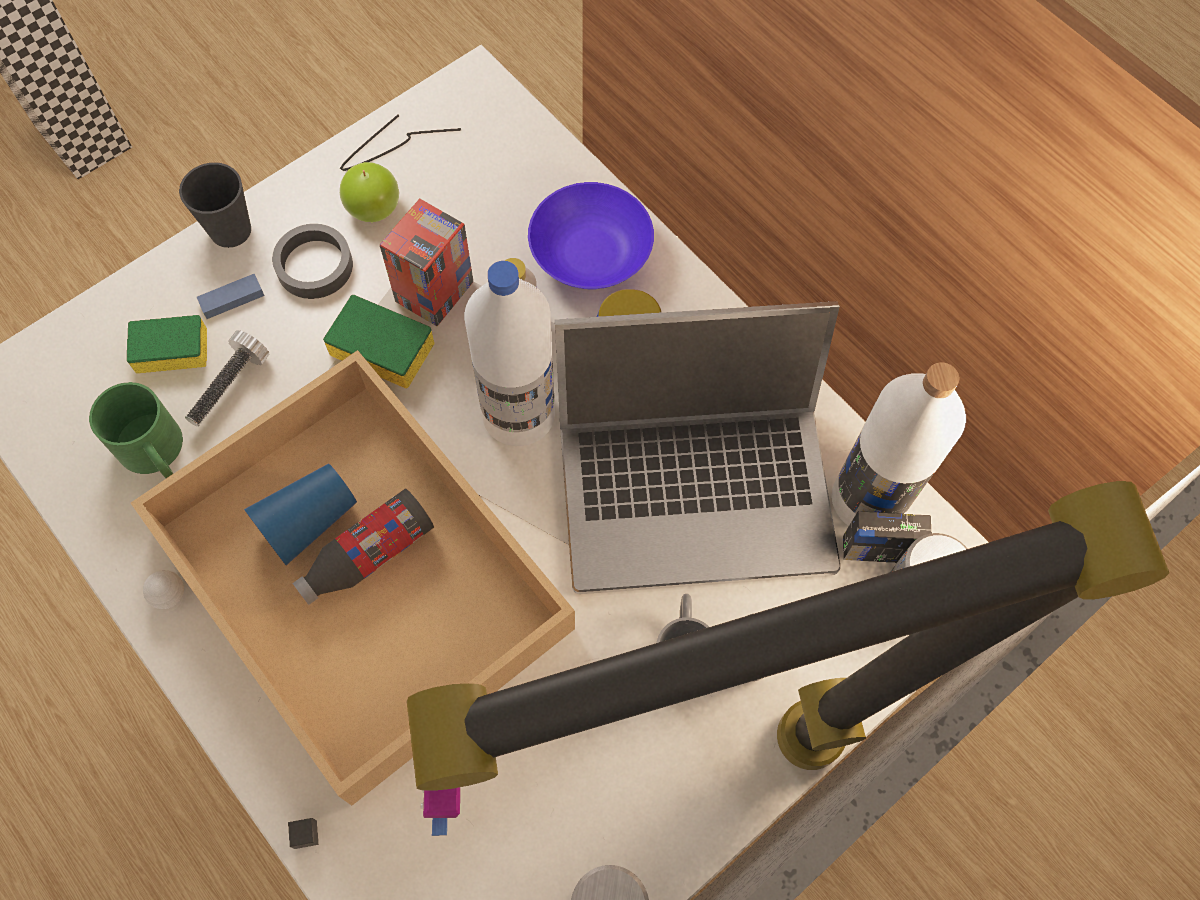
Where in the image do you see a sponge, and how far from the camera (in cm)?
(167, 344), 142.0 cm

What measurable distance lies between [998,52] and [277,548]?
2.955 feet

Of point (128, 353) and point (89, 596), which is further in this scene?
point (89, 596)

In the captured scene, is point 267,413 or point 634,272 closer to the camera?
point 267,413

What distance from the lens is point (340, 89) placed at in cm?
256.0

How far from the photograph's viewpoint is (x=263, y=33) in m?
2.619

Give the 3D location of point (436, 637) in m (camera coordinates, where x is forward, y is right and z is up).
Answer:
(1.311, -0.181, -0.207)

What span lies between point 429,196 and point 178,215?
1.092m

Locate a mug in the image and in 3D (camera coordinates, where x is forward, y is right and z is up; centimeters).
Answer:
(130, 421), at (141.0, -55.8, 3.4)

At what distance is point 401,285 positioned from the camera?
4.687 ft

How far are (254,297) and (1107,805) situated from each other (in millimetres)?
1582

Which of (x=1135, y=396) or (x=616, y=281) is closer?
(x=1135, y=396)

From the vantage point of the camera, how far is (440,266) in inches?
54.51

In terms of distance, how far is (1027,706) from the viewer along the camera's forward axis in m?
2.045

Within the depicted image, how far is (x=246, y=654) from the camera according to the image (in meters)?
1.227

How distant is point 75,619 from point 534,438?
1129 millimetres

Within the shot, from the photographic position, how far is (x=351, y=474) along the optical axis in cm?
138.7

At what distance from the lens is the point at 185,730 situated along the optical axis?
200.8 centimetres

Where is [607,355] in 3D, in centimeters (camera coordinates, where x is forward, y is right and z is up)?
(130.1, 0.8, 10.4)
